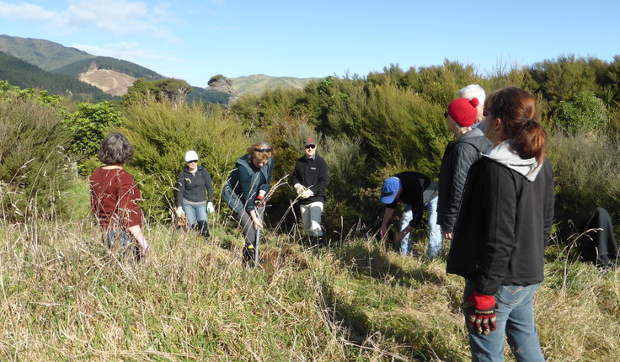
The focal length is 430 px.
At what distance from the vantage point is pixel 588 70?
1166cm

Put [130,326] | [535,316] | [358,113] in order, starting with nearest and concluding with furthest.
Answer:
1. [130,326]
2. [535,316]
3. [358,113]

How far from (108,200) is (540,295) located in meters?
3.51

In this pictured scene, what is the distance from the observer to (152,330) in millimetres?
2529

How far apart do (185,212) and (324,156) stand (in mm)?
3149

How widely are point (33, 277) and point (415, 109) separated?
5.98 metres

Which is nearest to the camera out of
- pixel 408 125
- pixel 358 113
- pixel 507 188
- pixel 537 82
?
pixel 507 188

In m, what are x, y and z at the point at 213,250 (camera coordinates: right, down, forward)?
(-0.76, 0.55, 3.43)

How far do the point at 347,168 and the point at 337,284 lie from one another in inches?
183

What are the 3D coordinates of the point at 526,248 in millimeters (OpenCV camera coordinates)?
(909, 284, 1815)

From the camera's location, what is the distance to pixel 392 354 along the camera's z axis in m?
2.40

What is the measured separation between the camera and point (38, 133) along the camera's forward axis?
775cm

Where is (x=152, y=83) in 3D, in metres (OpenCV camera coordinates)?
(-17.58, -10.83, 48.25)

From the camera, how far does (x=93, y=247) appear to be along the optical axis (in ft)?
10.7

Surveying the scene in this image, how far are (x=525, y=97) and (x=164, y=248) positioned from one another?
269cm

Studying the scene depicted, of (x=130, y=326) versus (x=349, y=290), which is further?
(x=349, y=290)

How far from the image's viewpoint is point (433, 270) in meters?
4.25

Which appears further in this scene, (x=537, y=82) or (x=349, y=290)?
(x=537, y=82)

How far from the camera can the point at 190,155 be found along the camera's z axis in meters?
6.25

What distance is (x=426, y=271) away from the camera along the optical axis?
4.23 metres

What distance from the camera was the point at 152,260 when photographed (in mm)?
3100

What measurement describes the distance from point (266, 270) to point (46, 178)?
5.28 metres

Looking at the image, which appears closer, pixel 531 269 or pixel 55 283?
pixel 531 269
